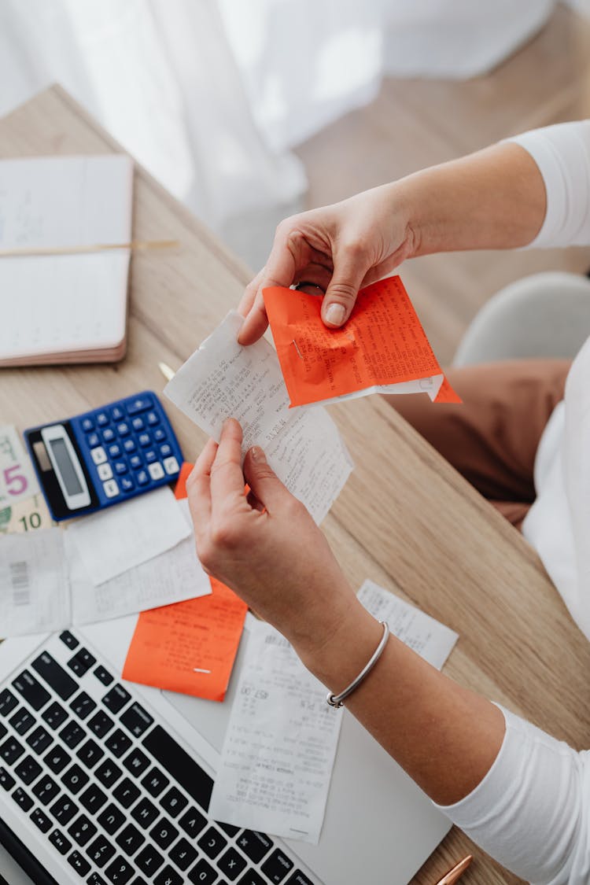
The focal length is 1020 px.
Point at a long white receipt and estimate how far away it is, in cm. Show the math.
Pixel: (263, 413)
Edge pixels: (196, 352), (339, 489)
Span in pixels = √((339 - 196)² + (489 - 352)²) = 198 px
Physical span ≈ 11.2 cm
Distance from the camera = focal length · physical span / span in pixels = 1020 · 11.2 / 198 = 57.7 cm
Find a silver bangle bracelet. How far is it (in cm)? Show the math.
Pixel: (363, 671)
Edge pixels: (334, 706), (389, 625)
Span in pixels = √((389 - 334)² + (706 - 625)²) = 98 px
Physical span ≈ 5.6 cm
Distance from the camera = focal length · physical span / span in pixels = 1020 · 5.6 / 98 = 58.3 cm
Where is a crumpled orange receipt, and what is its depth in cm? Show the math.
Pixel: (189, 639)
Edge pixels: (176, 689), (190, 465)
Span in pixels = √((190 - 176)² + (689 - 465)²) = 224 px
Physical span ≈ 14.2 cm
Distance from the camera = focal length · physical span / span in pixels = 1020 · 14.2 / 224 = 64.7 cm
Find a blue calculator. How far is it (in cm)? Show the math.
Pixel: (104, 455)
Edge pixels: (38, 477), (172, 431)
Span in pixels = √((172 - 38)² + (477 - 431)²) = 142 px
Physical span ≈ 9.4 cm
Distance from the camera = focal length · physical span / span in pixels = 1020 · 9.4 / 142 = 67.5 cm
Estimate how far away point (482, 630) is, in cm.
65.3
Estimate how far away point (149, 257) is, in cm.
74.3
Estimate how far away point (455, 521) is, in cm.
67.8
